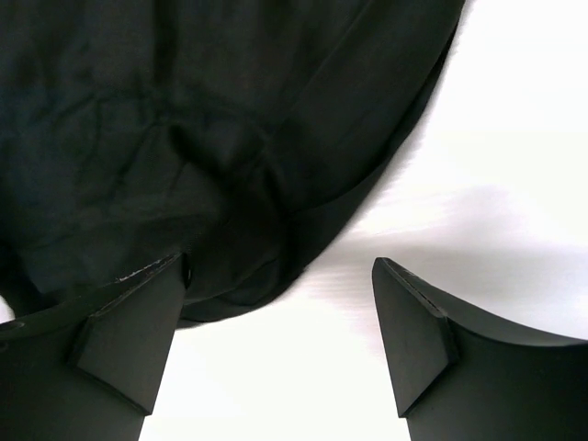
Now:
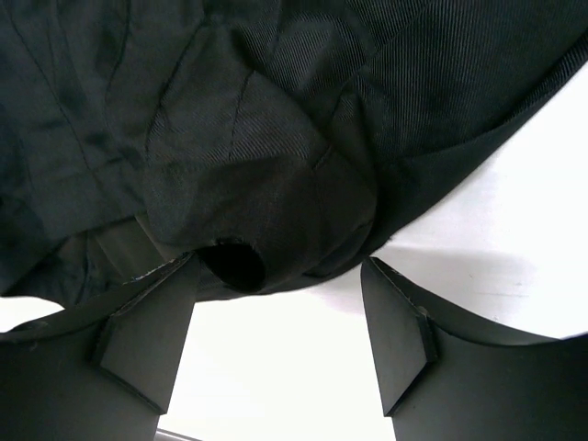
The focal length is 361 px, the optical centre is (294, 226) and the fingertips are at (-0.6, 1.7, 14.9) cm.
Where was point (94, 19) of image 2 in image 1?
[72, 130]
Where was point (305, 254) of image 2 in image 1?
[217, 283]
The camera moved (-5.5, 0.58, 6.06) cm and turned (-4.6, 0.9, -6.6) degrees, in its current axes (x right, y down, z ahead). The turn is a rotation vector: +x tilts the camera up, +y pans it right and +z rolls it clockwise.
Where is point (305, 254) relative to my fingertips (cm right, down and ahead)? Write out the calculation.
Match in image 1: (217, 283)
Lens distortion: small
With the camera's turn undone = (217, 283) rotated by (4.6, -0.9, 6.6) degrees = (207, 244)
Parallax in x = 207 - 305 = -98 px
Pixels from centre = 207 - 294 = -87 px
Depth = (focal length × move right - pixels from centre × move ahead) / parallax = (361 × (-5.5) - (-87) × 6.06) / (-98) = (-1985.5 - (-527.22)) / (-98) = -1458.28 / (-98) = 14.9 cm
Right of the camera = (x - centre x) × depth / focal length = (305 - 294) × 14.9 / 361 = 0.5 cm
Down from the camera = (y - centre y) × depth / focal length = (254 - 226) × 14.9 / 361 = 1.2 cm
From the fingertips = (right, down, depth) - fingertips = (0.5, 1.2, 14.9) - (-0.6, 1.7, 14.9) = (1.1, -0.5, 0.0) cm
Between the fingers? yes
